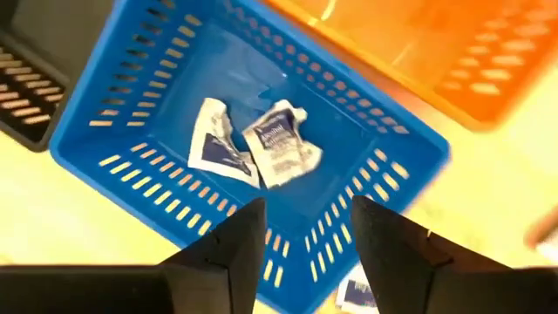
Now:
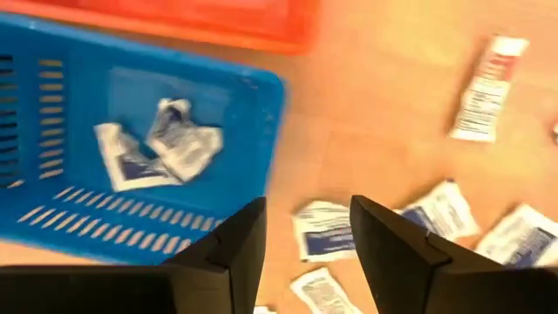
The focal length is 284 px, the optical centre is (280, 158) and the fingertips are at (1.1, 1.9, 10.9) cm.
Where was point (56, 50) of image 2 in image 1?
[202, 10]
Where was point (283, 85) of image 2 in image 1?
[448, 153]
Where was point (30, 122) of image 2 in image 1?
[149, 69]
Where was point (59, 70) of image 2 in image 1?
[194, 29]
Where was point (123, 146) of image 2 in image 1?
[222, 127]
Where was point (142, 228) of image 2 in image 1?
[198, 211]
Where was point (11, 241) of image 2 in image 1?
[84, 179]
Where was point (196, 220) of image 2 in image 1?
[267, 234]
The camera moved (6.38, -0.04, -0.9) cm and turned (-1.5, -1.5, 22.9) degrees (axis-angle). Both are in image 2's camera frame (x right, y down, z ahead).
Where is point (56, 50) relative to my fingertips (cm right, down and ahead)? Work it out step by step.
Same point in image 1: (202, 10)
Lens distortion: small
Without the rotation = (202, 10) rotated by (1.5, 1.5, -22.9) degrees = (156, 43)
Parallax in x = 156 − 56 = 100 px
Pixels from centre = 156 − 280 = -124 px
Depth = (focal length × move right − pixels from centre × move ahead) / parallax = (284 × 6.38 − (-124) × (-0.9)) / 100 = (1811.92 − 111.6) / 100 = 1700.32 / 100 = 17.0 cm
Right of the camera ≈ -13.7 cm
Down from the camera ≈ -6.6 cm
Offset = (right, down, depth) − fingertips = (-13.7, -6.6, 17.0) − (1.1, 1.9, 10.9) = (-14.8, -8.5, 6.1) cm
If I closed now, would that point be between the fingertips? no
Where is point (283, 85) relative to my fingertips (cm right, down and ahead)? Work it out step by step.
Same point in image 1: (448, 153)
Lens distortion: small
Without the rotation = (448, 153) rotated by (1.5, 1.5, -22.9) degrees = (442, 78)
Parallax in x = 442 − 283 = 159 px
Pixels from centre = 442 − 280 = 162 px
Depth = (focal length × move right − pixels from centre × move ahead) / parallax = (284 × 6.38 − 162 × (-0.9)) / 159 = (1811.92 − (-145.8)) / 159 = 1957.72 / 159 = 12.3 cm
Right of the camera = (x − centre x) × depth / focal length = (283 − 280) × 12.3 / 284 = 0.1 cm
Down from the camera = (y − centre y) × depth / focal length = (85 − 158) × 12.3 / 284 = -3.2 cm
Offset = (right, down, depth) − fingertips = (0.1, -3.2, 12.3) − (1.1, 1.9, 10.9) = (-1.0, -5.1, 1.4) cm
If I closed now, would that point be between the fingertips? no
